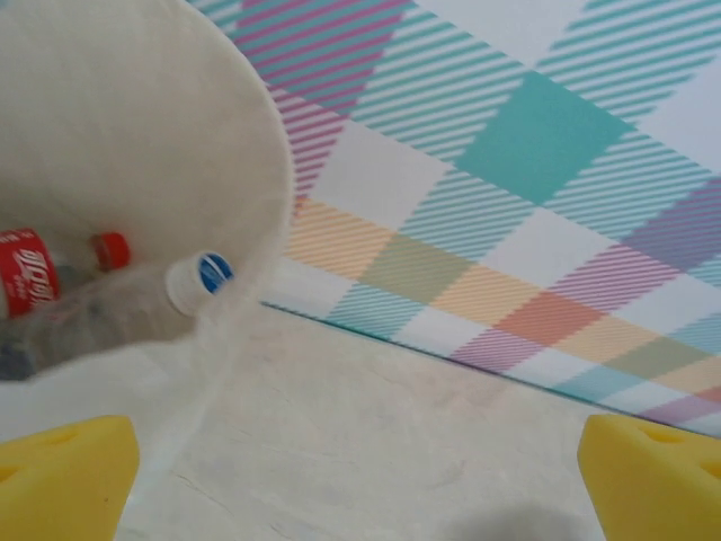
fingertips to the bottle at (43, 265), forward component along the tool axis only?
22 centimetres
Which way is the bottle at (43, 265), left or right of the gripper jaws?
Left
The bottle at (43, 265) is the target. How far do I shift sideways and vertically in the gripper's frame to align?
Left by 22 centimetres; down by 6 centimetres
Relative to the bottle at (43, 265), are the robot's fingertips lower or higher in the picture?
Lower
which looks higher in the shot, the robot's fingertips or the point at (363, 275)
The point at (363, 275)
